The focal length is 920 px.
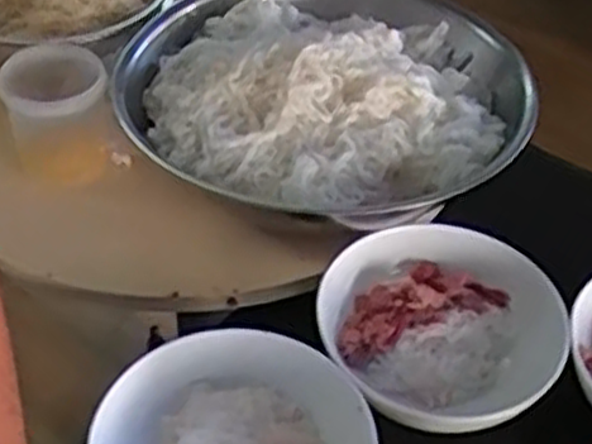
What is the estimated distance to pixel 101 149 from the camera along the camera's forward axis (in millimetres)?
856

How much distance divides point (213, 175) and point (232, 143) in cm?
3.1

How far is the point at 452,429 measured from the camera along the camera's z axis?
0.677 m

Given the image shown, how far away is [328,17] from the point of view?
907 mm

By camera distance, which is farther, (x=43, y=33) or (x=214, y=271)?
(x=43, y=33)

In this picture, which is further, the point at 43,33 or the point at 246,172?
the point at 43,33

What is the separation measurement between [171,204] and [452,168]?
9.97 inches

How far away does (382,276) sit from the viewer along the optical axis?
777mm

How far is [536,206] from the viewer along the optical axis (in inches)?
42.06

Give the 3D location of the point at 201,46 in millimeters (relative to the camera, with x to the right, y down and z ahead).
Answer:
(-88, -163, 854)

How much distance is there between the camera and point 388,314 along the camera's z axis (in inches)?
29.37

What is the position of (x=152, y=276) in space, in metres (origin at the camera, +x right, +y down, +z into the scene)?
(-0.122, 0.046, 0.786)

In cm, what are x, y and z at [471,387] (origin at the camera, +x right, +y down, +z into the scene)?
(13.9, 13.2, 73.6)

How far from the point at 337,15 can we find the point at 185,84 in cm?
18.1

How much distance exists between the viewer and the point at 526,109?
0.819 meters

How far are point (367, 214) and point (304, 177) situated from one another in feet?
0.217

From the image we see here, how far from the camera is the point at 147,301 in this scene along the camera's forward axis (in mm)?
782

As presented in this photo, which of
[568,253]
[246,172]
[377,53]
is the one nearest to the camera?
[246,172]

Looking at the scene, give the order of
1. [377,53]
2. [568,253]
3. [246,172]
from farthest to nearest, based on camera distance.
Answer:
[568,253]
[377,53]
[246,172]

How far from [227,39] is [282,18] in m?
0.082

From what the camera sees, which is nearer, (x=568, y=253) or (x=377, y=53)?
(x=377, y=53)

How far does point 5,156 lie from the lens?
2.747 ft
